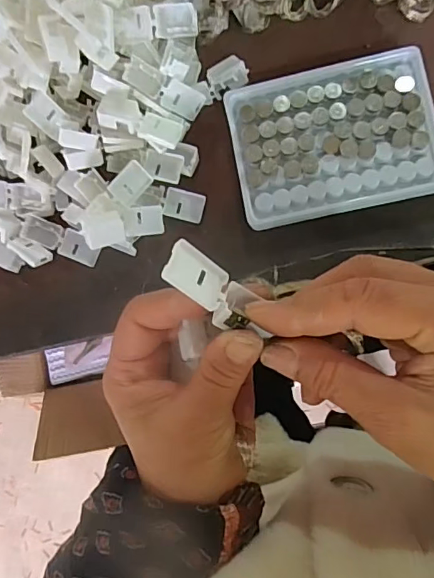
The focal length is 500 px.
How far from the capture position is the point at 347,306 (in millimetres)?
183

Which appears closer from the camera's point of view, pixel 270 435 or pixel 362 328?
pixel 362 328

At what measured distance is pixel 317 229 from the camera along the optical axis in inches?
13.33

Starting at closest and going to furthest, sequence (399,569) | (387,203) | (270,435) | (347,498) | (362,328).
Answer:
(362,328) → (399,569) → (347,498) → (387,203) → (270,435)

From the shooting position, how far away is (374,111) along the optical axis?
1.079 ft

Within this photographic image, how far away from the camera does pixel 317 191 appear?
0.33 metres

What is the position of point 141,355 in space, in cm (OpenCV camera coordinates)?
(-3.6, 3.2, 23.6)

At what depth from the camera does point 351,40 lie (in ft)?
1.17

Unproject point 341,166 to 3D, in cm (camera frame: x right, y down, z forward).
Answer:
(8.1, -8.0, 33.0)

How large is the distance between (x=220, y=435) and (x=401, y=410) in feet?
0.27

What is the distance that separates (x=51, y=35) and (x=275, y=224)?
18.0cm

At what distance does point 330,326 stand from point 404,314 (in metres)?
0.03

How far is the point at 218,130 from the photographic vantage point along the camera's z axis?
1.174 ft

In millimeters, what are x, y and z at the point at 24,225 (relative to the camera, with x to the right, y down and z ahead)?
(-136, -45, 356)

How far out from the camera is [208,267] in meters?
0.21

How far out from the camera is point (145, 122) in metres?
0.34

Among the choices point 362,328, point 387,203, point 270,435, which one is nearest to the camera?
point 362,328

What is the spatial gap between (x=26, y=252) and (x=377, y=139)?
0.25 meters

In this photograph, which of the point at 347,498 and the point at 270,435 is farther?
the point at 270,435

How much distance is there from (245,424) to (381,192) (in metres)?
0.18

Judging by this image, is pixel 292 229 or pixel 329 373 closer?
pixel 329 373

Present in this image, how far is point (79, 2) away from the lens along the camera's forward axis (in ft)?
0.99
